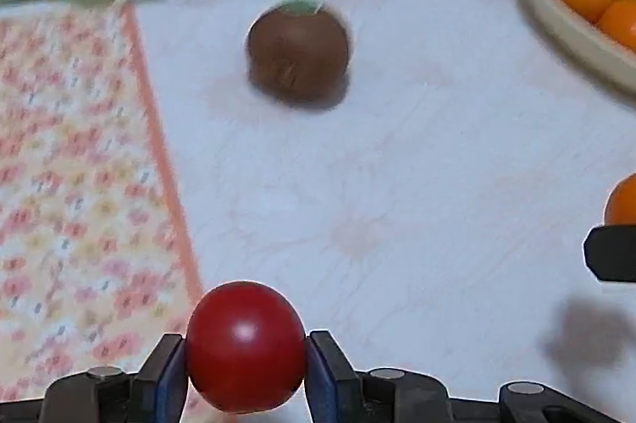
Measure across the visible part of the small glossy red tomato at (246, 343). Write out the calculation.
Physical size ≈ 3.1 cm
Edge pixels: (246, 282), (246, 414)
Apparent size = 414 − 282 = 132 px
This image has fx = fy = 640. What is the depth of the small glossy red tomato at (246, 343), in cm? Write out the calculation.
Distance from the camera = focal length × physical size ÷ apparent size = 640 × 3.1 ÷ 132 = 15.0 cm
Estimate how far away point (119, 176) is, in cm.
28.2
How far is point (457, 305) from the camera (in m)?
0.251
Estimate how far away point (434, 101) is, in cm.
33.3
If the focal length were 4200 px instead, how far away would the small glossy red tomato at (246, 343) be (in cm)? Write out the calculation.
Distance from the camera = focal length × physical size ÷ apparent size = 4200 × 3.1 ÷ 132 = 98.6 cm
